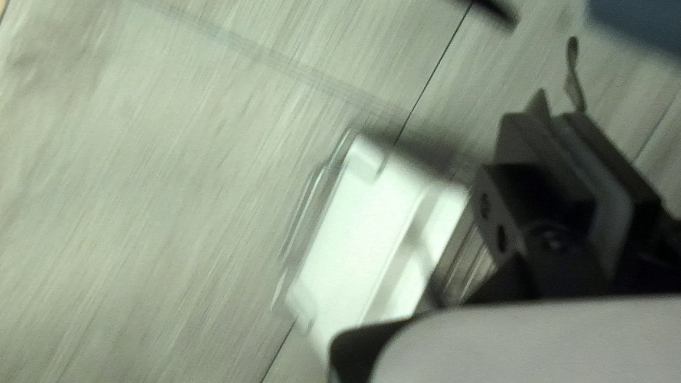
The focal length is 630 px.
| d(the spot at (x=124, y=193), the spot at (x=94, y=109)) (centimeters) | 7 |
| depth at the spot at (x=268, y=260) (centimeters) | 52 |
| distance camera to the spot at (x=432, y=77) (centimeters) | 52 |
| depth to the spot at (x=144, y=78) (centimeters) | 40 |
